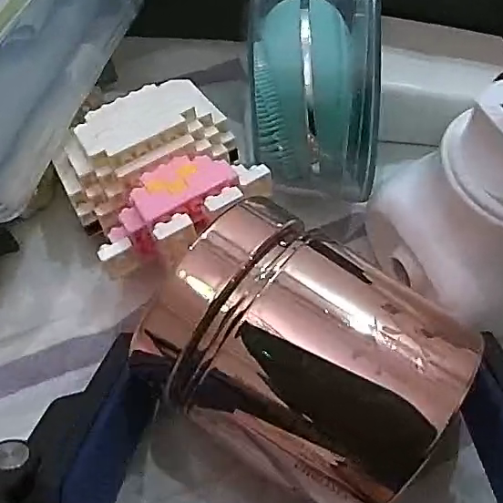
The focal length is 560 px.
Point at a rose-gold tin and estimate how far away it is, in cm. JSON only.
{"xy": [331, 376], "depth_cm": 8.8}
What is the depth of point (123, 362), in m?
0.10
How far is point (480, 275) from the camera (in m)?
0.11
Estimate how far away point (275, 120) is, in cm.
13.2
